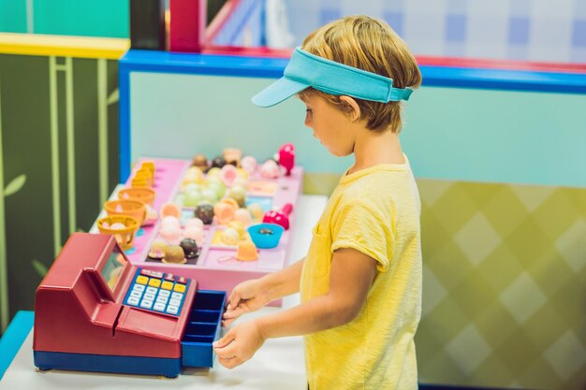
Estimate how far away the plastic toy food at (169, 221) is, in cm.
260.9
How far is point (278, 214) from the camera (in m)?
2.663
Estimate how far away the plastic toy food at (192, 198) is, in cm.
274.1
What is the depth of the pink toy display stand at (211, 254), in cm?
252.9
